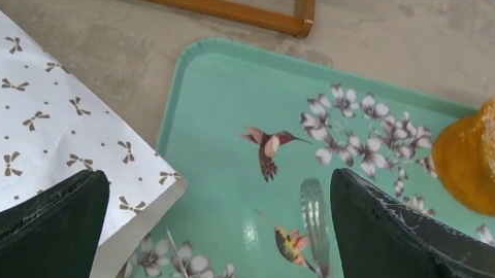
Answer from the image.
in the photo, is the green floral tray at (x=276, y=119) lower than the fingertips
no

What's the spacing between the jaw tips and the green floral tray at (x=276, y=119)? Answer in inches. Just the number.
13.0

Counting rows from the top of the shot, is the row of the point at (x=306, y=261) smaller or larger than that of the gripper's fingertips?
larger

